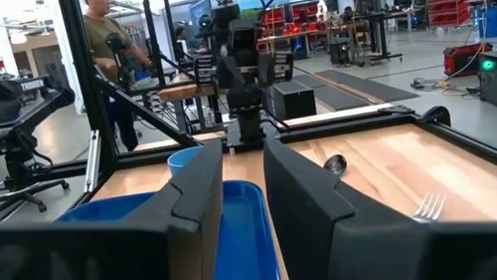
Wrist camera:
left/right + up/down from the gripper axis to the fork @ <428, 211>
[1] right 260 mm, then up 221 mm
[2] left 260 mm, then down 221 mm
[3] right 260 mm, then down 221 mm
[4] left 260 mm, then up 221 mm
3
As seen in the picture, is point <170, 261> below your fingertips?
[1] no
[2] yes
2
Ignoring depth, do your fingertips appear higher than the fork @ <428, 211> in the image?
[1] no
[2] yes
2
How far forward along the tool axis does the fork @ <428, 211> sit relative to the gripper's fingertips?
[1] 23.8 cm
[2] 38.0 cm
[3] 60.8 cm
1
